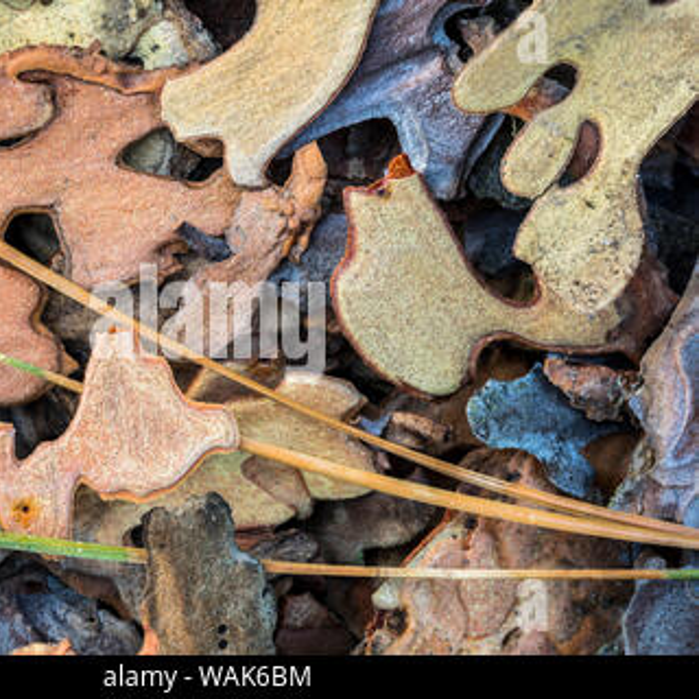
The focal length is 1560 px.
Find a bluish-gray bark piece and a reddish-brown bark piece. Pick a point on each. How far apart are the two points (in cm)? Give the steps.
Bluish-gray bark piece: at (538, 429), depth ≈ 16.5 cm
Reddish-brown bark piece: at (79, 173), depth ≈ 17.1 cm
Offset across the image ≈ 5.6 cm
Depth offset = 17.1 - 16.5 = 0.6 cm
Distance = sqrt(offset across the image^2 + depth offset^2) = sqrt(5.6^2 + 0.6^2) = 5.6 cm
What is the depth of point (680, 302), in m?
0.17
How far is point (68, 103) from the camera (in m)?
0.17
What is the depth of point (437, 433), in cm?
16.9
